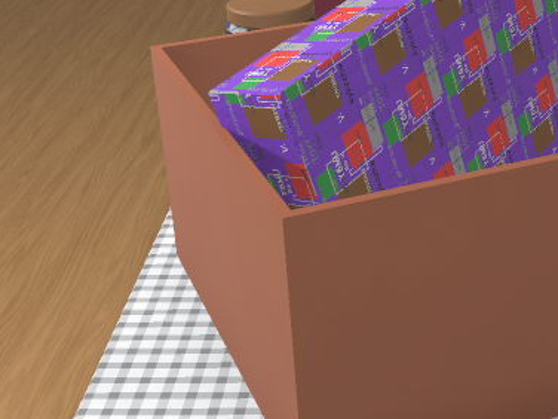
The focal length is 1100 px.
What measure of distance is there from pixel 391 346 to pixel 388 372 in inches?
0.62

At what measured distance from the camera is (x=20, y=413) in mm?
2128

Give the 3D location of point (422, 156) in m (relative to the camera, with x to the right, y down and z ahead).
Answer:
(0.089, -0.033, 0.685)

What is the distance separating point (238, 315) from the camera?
0.687 m

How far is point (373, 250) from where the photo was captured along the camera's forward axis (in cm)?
55.9

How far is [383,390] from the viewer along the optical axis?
1.964 ft

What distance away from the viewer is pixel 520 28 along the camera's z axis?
0.746m

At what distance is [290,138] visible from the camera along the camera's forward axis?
609 millimetres

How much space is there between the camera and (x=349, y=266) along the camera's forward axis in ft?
1.833

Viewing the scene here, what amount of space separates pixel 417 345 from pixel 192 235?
0.793 ft

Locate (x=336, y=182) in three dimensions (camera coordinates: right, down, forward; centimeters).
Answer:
(3.3, -1.6, 63.3)

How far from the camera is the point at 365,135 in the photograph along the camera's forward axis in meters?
0.647

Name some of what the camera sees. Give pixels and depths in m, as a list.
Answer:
- box (425, 70): 0.679 m
